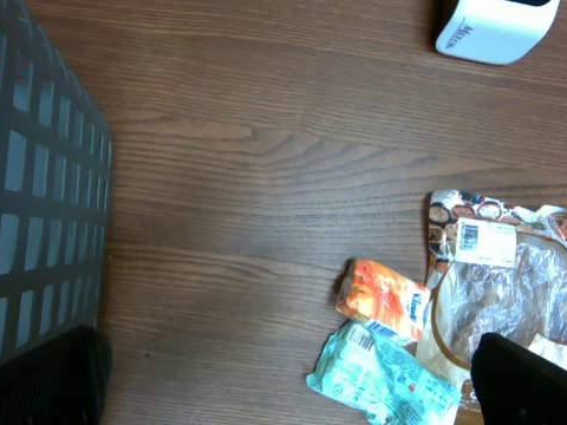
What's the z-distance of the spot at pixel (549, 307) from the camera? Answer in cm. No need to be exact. About 32 centimetres
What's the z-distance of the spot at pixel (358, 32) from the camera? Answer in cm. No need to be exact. About 38 centimetres
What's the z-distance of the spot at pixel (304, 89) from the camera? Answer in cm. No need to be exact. About 37 centimetres
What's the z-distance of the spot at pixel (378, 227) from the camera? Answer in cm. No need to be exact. About 37 centimetres
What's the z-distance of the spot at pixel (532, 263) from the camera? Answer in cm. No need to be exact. About 33 centimetres
